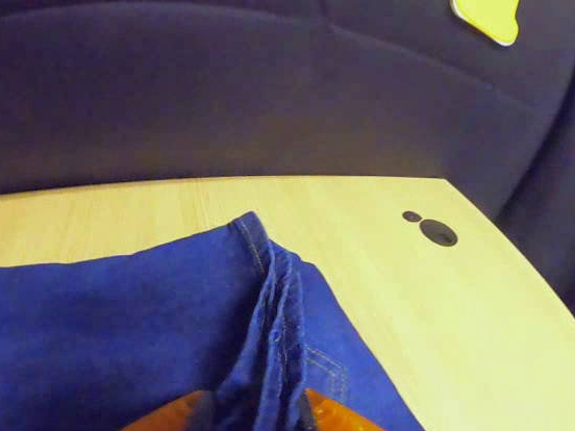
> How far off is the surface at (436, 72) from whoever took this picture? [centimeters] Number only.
31.7
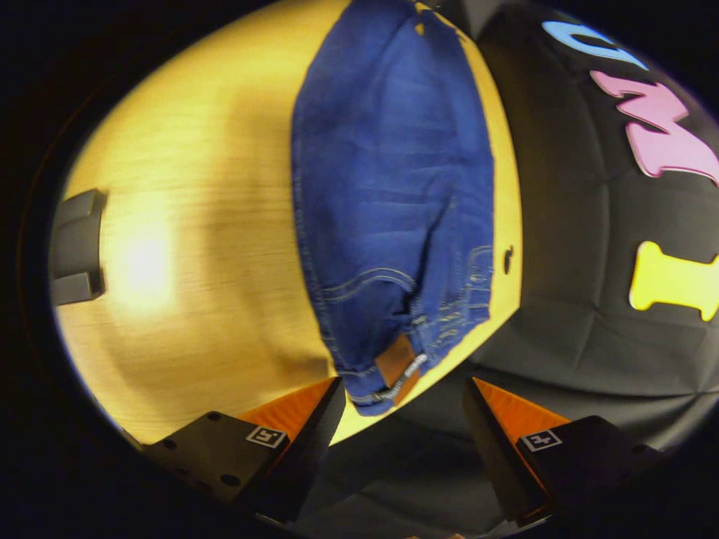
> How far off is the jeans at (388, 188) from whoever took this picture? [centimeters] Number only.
17.2
